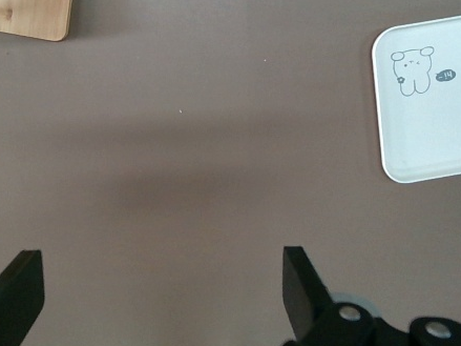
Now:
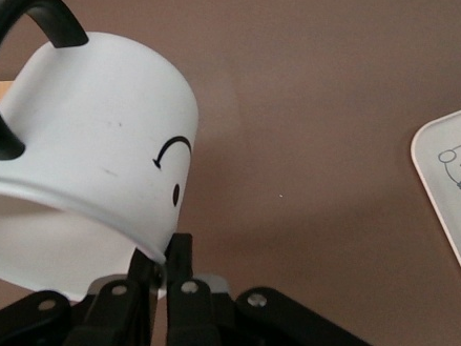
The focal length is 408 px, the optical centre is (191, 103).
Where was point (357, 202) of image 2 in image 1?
[321, 77]
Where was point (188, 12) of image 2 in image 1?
out of view
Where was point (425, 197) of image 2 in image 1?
[372, 83]
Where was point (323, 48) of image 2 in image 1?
out of view
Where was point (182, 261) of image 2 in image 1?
on the gripper
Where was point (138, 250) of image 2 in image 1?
on the gripper
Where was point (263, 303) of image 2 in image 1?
on the gripper
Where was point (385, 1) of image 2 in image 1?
out of view
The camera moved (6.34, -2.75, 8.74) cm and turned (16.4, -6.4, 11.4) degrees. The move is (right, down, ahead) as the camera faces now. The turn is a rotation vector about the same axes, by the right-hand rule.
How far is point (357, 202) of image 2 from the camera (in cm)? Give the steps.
Same point in image 1: (321, 77)
Lens distortion: small
Without the rotation = (321, 77) rotated by (-16.4, 6.4, -11.4) degrees = (379, 164)
Parallax in y = 164 - 202 = -38 px
Pixels from centre = 164 - 103 = 61 px
Depth = (focal length · move down - pixels from centre · move ahead) / parallax = (408 · (-2.75) - 61 · 8.74) / (-38) = (-1122 - 533.14) / (-38) = -1655.14 / (-38) = 43.6 cm
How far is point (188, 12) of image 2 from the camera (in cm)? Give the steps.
Same point in image 1: out of view, so can't triangulate
Estimated depth ≈ 47.3 cm
